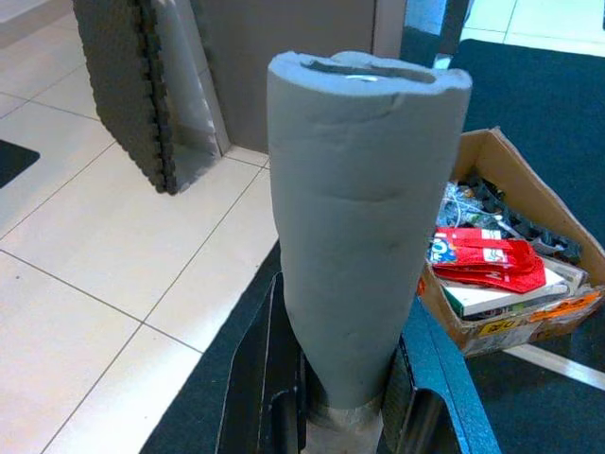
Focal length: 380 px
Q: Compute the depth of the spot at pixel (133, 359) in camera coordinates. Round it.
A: 34 in
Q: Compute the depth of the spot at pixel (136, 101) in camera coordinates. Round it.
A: 39 in
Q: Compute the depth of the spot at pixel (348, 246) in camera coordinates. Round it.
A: 2 in
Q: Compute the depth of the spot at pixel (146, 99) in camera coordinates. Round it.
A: 37 in
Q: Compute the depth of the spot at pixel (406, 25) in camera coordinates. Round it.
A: 30 in
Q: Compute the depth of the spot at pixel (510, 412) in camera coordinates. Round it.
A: 28 in
